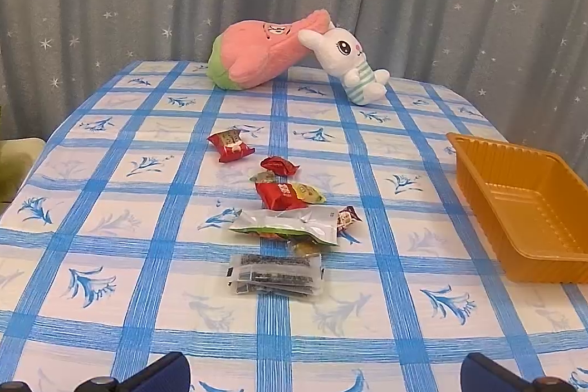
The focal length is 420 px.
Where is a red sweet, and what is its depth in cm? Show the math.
Position in the image: (280, 166)
Edges: (265, 158), (294, 174)
Size in pixels = √((294 − 265)² + (174 − 158)²) = 33 px
Physical size ≈ 4.4 cm
Distance = focal length × physical size ÷ size in pixels = 420 × 4.4 ÷ 33 = 56.0 cm
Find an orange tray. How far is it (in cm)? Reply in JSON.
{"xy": [532, 165], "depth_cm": 59.2}
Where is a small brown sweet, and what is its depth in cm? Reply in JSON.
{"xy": [349, 217], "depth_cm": 44.9}
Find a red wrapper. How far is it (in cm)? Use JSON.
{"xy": [230, 145], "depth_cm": 52.8}
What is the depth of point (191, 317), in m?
0.343
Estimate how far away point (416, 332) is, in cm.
36.8
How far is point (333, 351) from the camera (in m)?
0.340
